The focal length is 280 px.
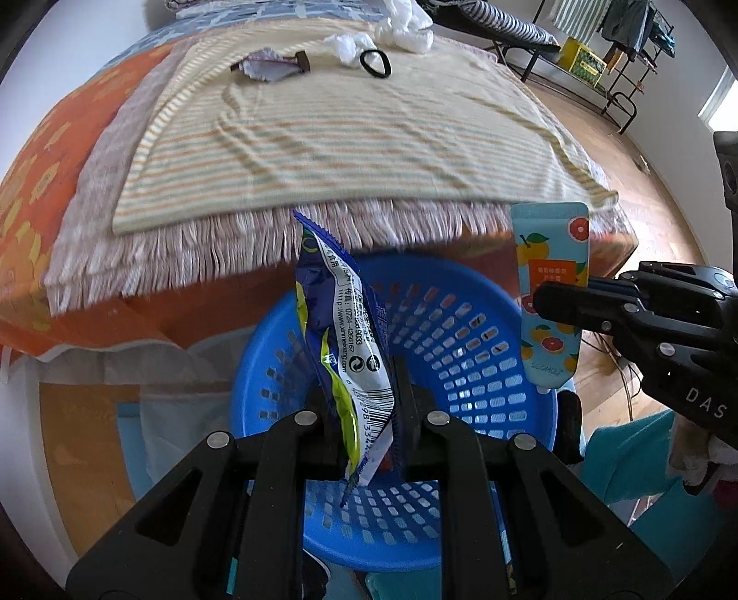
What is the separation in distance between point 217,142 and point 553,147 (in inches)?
14.49

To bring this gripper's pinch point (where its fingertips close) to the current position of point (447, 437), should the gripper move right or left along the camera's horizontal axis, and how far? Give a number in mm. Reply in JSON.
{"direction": "right", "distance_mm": 22}

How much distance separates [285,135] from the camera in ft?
0.604

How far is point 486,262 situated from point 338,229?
142 mm

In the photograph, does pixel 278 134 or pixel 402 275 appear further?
pixel 402 275

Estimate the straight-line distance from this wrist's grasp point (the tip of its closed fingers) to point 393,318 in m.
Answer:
0.193

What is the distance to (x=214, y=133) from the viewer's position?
176mm

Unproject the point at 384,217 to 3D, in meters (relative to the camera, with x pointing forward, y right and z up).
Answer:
(0.173, 0.009, 0.046)

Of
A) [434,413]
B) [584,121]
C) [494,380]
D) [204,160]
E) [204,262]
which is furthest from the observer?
[584,121]

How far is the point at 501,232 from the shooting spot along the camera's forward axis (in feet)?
0.630

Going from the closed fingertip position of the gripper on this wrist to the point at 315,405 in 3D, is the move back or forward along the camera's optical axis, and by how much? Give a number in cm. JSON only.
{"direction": "back", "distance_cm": 4.9}

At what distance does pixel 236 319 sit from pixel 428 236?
0.572 feet

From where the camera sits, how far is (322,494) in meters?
0.223

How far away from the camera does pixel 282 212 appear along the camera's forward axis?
15.9 cm

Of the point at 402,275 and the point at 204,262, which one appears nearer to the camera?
the point at 204,262

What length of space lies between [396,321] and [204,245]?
230mm

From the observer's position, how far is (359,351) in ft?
0.286

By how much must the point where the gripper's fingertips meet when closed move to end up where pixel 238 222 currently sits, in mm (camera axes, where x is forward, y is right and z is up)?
(21, -77, 75)

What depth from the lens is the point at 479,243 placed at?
19.6 centimetres

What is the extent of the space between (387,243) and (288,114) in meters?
0.143

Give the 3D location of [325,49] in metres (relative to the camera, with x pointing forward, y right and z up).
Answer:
(0.271, -0.058, 0.320)

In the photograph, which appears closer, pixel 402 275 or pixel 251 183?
pixel 251 183

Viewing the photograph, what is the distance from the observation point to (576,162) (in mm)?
274

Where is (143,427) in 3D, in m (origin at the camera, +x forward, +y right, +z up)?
(0.319, -0.377, -0.226)

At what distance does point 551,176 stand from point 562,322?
215 millimetres

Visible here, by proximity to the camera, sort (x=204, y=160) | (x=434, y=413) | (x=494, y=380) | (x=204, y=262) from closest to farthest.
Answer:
(x=434, y=413)
(x=204, y=262)
(x=204, y=160)
(x=494, y=380)

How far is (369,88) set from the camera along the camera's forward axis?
23.3 centimetres
